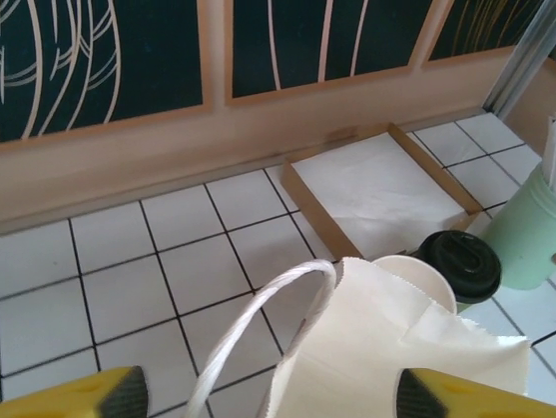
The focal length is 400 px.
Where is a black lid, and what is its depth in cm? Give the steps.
Position in the image: (460, 255)
Edge pixels: (437, 232), (491, 294)
Apparent size = √((491 − 437)² + (294 − 232)²) = 82 px
True size ≈ 8.4 cm
Distance from the camera = focal length × true size ÷ apparent size = 400 × 8.4 ÷ 82 = 41.0 cm
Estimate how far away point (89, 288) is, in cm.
49.5
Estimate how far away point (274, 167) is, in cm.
64.4
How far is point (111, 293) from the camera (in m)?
0.49
